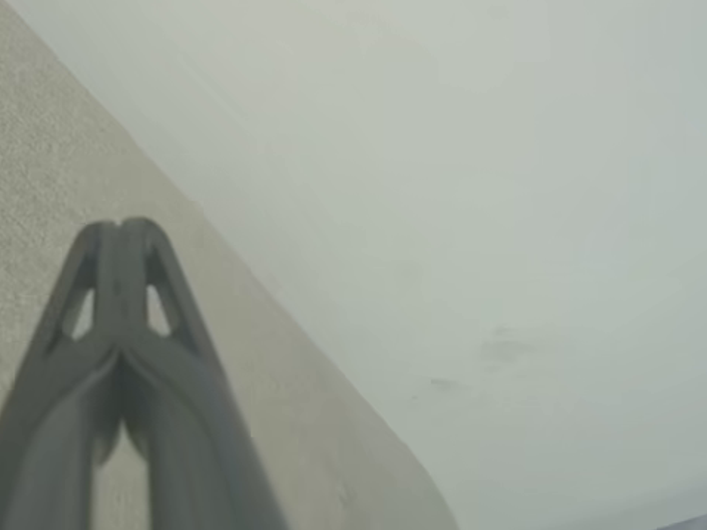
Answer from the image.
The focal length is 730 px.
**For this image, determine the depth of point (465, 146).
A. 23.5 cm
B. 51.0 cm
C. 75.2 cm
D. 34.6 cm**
C

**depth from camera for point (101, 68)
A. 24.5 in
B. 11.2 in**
A

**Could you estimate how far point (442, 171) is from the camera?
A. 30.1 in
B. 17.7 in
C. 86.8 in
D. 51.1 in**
A

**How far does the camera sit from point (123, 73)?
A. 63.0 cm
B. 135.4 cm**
A

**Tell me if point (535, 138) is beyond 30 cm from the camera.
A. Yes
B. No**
A

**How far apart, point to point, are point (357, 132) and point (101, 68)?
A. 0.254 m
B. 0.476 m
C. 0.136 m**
A

